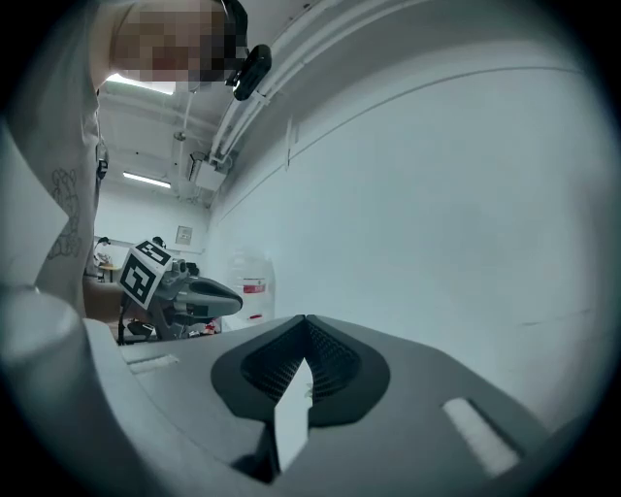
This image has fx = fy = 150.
Guess how far the spot at x=239, y=191 is from the lens. In millimeters, please. A rough figure will do.
1871
What distance is the spot at x=273, y=214 from the camera at? In millimeters, please. A rough figure will do.
1114
How far from the camera would you say the spot at x=429, y=290 is? In millimeters, please. A rough figure will do.
382
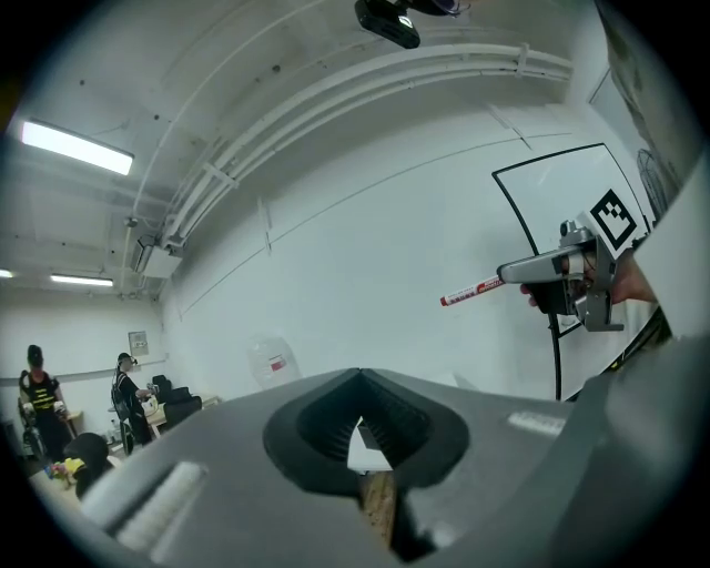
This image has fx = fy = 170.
Guess how far the spot at x=424, y=155 is from the lens. In millimeters, please. A rough figure will do.
1012
What distance is the spot at x=445, y=141 from the camera at? In millimeters, please. A rough figure will do.
965
How far from the camera would you say the spot at x=368, y=293 is? In millimeters, please. A rough figure will do.
1081
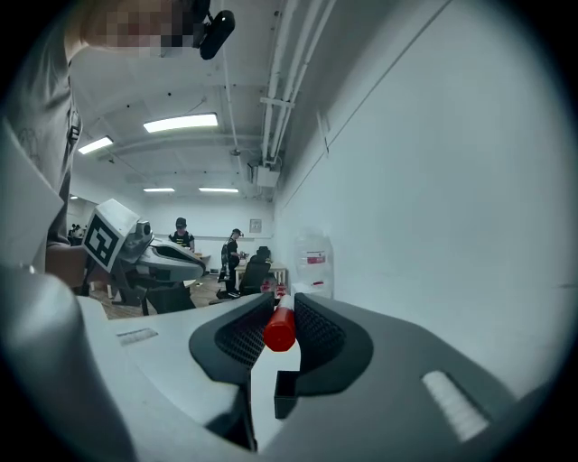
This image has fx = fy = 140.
Guess how far the spot at x=172, y=227 is from the lens. In millimeters, please. A rough figure will do.
3746
What distance is the spot at x=280, y=343 from the camera at? In millimeters, please. A rough figure will do.
68
How far from the camera would you say the spot at x=373, y=256 is? In millimeters, please. A rough figure will do.
659
